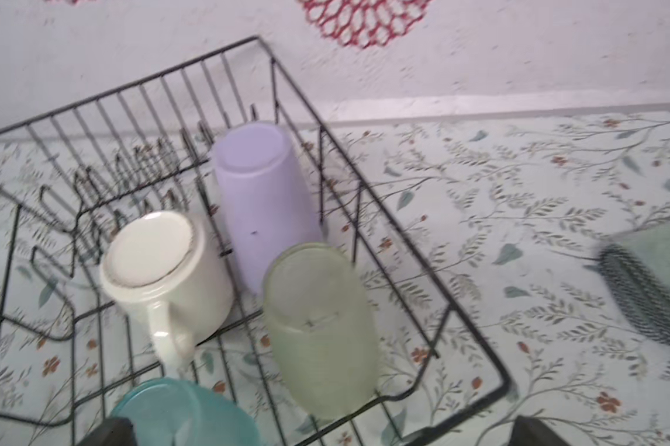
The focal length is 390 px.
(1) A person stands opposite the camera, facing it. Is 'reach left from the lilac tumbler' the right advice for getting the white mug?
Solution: No.
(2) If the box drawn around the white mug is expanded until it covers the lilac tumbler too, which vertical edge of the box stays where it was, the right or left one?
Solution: Left.
